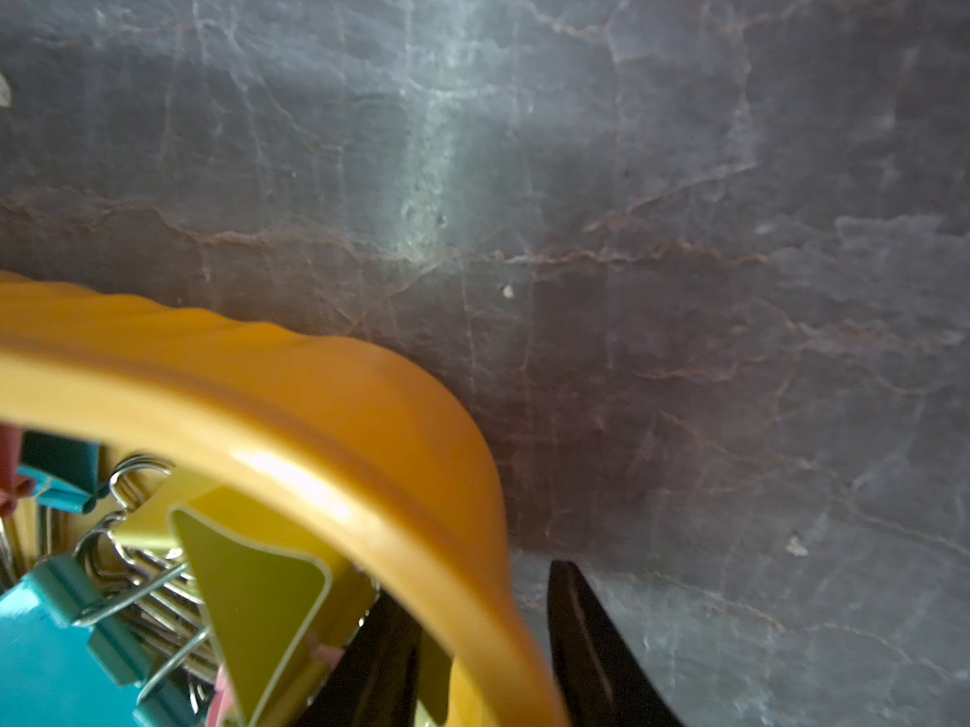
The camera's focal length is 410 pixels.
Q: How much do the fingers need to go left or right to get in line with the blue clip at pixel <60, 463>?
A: 10.6 centimetres to the left
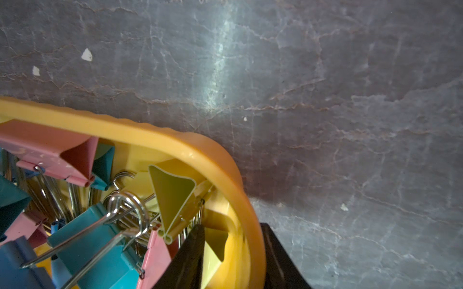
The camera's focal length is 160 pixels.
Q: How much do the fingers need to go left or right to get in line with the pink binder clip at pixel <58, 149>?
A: 9.2 centimetres to the left
